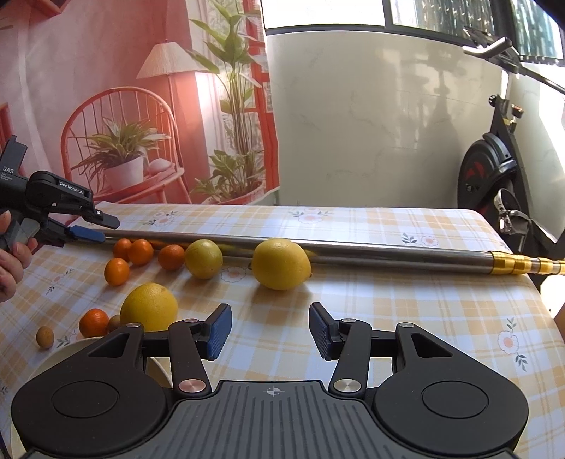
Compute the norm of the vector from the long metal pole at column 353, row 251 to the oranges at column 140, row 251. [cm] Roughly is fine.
28

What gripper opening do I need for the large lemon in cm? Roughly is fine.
6

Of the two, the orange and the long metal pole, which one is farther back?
long metal pole

